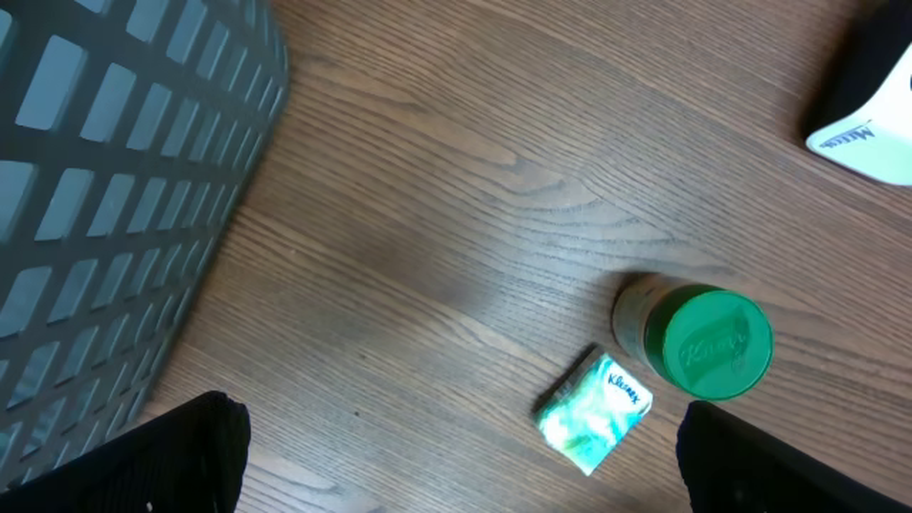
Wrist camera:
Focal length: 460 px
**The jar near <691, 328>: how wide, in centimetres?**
The real-world width of the jar near <691, 328> is close to 6.1 centimetres.

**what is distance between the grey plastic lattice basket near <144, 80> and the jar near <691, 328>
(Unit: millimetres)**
The actual distance between the grey plastic lattice basket near <144, 80> and the jar near <691, 328> is close to 284 millimetres.

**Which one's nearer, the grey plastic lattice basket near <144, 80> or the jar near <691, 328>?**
Of the jar near <691, 328> and the grey plastic lattice basket near <144, 80>, the one nearer the lens is the grey plastic lattice basket.

